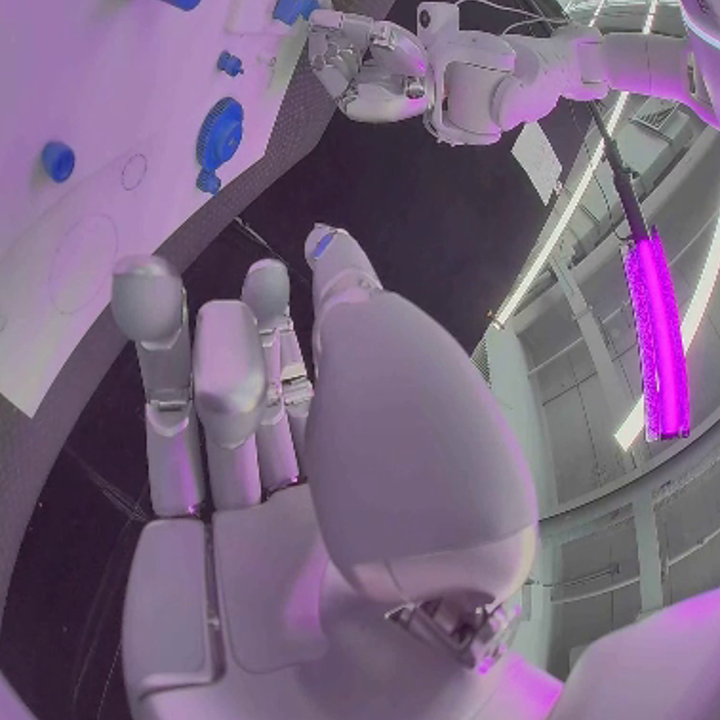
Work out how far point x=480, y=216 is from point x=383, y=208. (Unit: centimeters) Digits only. 43.2
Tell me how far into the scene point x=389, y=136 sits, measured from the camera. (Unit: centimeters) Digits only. 83.2
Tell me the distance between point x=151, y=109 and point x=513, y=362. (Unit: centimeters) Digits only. 283.1
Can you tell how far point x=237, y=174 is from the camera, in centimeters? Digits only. 29.2
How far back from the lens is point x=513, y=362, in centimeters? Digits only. 236.3
